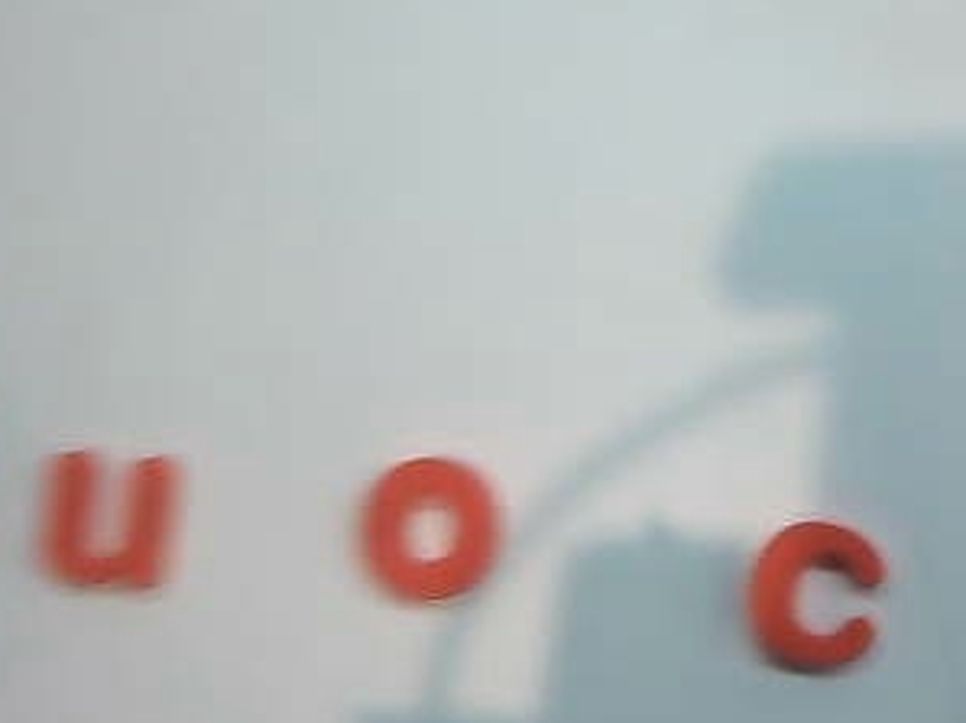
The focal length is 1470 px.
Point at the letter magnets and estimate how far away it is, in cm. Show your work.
Location: (435, 526)
Edge pixels: (431, 458), (431, 601)
Span in pixels = 601 - 458 = 143 px
Real span ≈ 2.5 cm
Depth = focal length × real span / span in pixels = 1470 × 2.5 / 143 = 25.7 cm
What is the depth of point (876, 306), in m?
0.253
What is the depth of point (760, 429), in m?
0.254
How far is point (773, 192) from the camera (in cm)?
25.8
